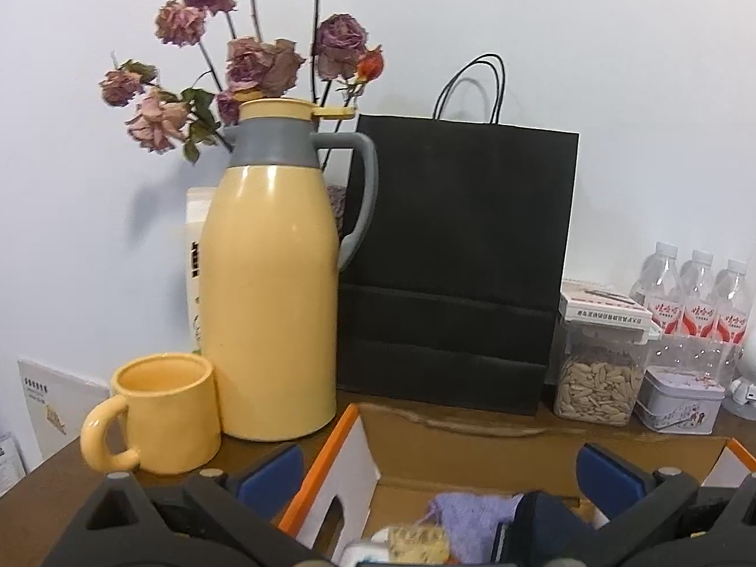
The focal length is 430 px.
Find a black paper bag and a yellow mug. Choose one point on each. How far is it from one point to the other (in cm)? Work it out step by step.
Black paper bag: at (448, 292), depth ≈ 47.1 cm
Yellow mug: at (164, 399), depth ≈ 27.6 cm
Offset across the image ≈ 24.0 cm
Depth offset = 47.1 - 27.6 = 19.5 cm
Straight-line distance = sqrt(offset across the image^2 + depth offset^2) = sqrt(24.0^2 + 19.5^2) = 30.9 cm
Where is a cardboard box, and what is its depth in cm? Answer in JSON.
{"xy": [384, 461], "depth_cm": 32.9}
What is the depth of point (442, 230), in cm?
45.7
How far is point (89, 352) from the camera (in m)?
0.670
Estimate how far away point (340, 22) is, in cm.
33.1
